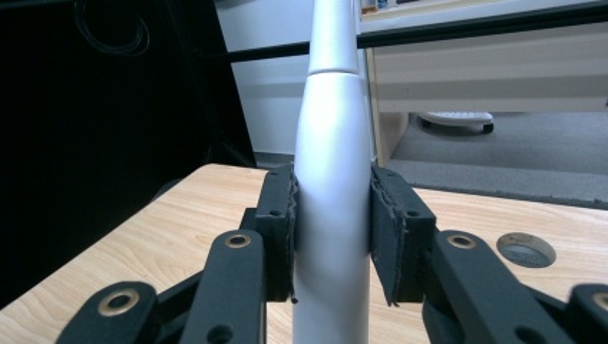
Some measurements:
Input: Point (115,48) to point (604,184), how far, in cm?
Output: The real-world distance between point (115,48) and point (604,184) is approximately 183.5 cm.
Input: What's the distance between point (402,95) and point (119,138), in cm?
Output: Point (402,95) and point (119,138) sit about 111.8 cm from each other.
Input: In this image, is point (604,184) over 60 cm away from the camera? Reply YES or NO.
Output: YES
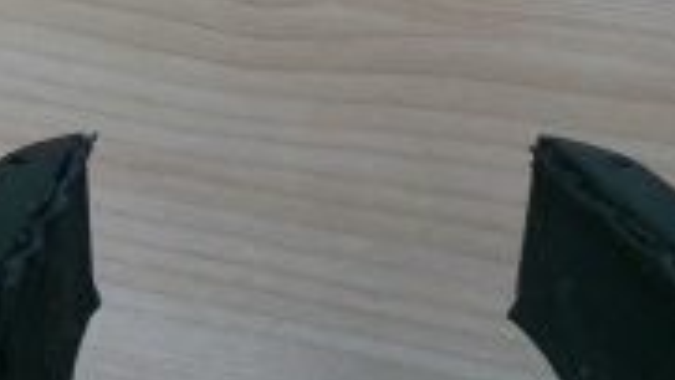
Input: Point (632,35) to point (531,366), how far, in cm?
Output: The real-world distance between point (632,35) and point (531,366) is approximately 8.5 cm.
Input: What's the distance between point (673,50) and point (98,13), in cm?
Output: Point (673,50) and point (98,13) sit about 12.8 cm from each other.
Input: In this image, is point (673,50) over 10 cm away from the camera? Reply YES or NO.
Output: YES
